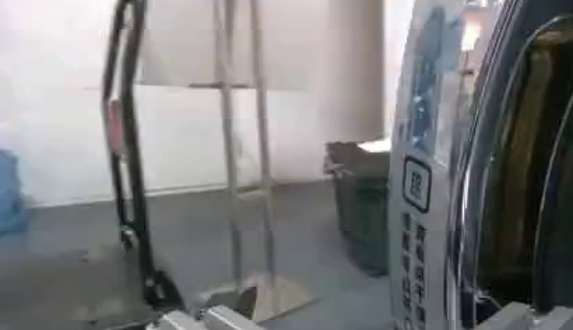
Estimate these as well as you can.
1. Depth reading at the spot at (78, 63)?
9.3 ft
2. What's the as-the-crow-flies distance from the spot at (57, 319) to the spot at (87, 264)?
1.0 ft
3. What's the z-distance of the spot at (95, 260) from the camera?
4.2 ft
4. Is the spot at (56, 76) nearer the camera than the spot at (87, 264), or is it the reverse?
the spot at (87, 264)
5. Determine the distance from the spot at (139, 311) to the spot at (81, 17).
7.6 ft
6. Does the spot at (81, 17) appear closer to the camera than the spot at (57, 319) in this picture?
nope
